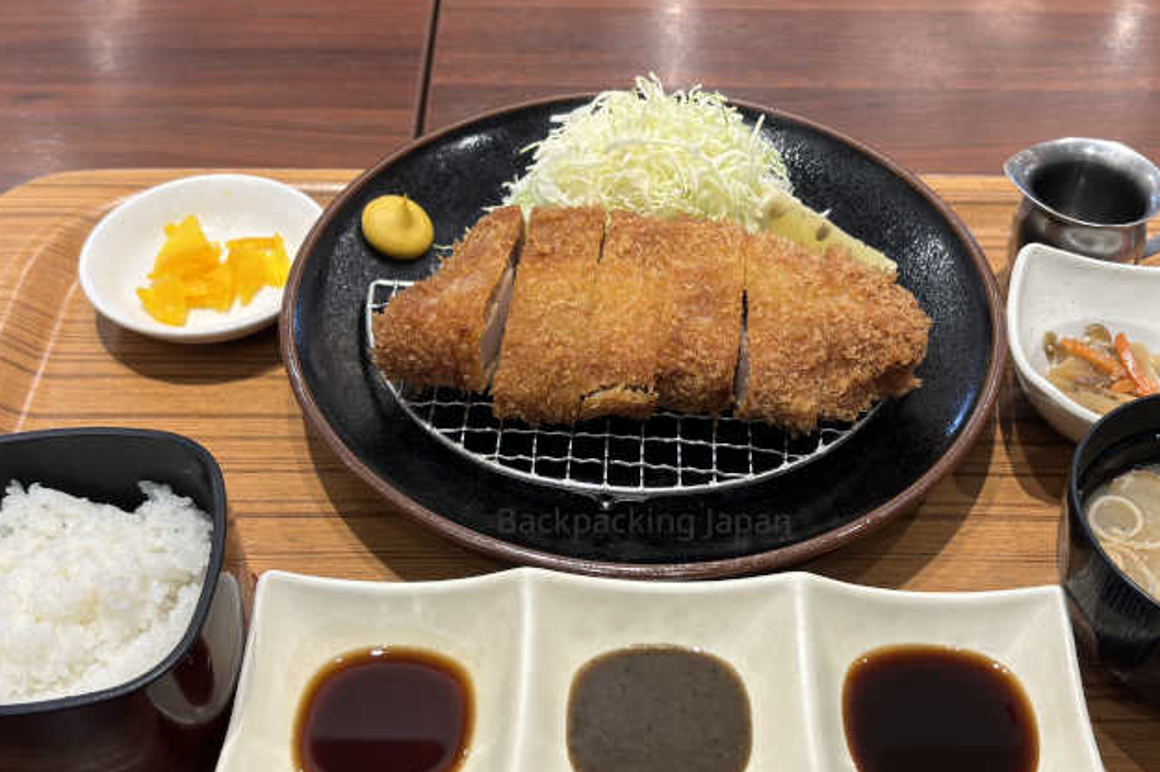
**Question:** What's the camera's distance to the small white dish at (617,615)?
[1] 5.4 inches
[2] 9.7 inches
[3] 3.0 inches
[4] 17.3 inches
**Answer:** 4

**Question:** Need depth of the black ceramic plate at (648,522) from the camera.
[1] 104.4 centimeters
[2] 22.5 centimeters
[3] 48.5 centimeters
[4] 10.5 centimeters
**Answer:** 3

